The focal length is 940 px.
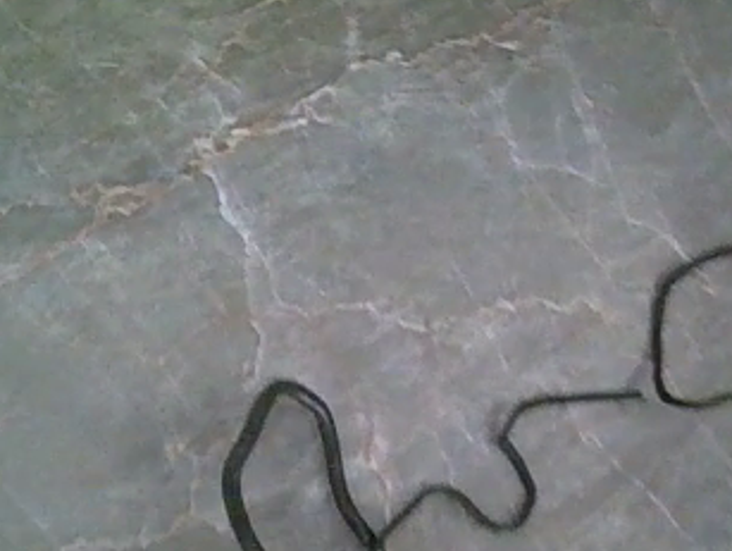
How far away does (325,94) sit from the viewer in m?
0.174

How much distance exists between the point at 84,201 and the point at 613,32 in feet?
0.340

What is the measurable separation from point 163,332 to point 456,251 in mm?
54

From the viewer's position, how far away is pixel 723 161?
185 mm

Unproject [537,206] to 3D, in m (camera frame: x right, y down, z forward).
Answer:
(0.032, -0.013, 0.178)

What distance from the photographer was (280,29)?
0.175m

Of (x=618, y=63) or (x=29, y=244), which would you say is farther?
(x=618, y=63)

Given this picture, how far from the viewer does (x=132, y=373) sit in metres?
0.161

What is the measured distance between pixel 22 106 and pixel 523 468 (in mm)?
108

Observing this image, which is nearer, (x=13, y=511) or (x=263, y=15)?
(x=13, y=511)

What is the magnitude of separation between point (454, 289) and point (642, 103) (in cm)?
5.3

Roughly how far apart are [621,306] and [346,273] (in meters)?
0.053

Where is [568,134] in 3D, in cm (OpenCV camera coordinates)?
(3.8, -2.6, 18.1)

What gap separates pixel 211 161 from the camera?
0.555 ft

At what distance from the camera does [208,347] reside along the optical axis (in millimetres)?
164

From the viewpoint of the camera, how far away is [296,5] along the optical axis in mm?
176

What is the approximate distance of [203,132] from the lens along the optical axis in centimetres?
17.0

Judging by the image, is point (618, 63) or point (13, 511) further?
point (618, 63)

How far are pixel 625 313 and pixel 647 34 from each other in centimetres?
5.5

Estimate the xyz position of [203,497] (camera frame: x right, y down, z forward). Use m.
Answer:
(-0.028, 0.038, 0.159)

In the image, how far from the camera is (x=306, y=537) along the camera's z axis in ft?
0.528
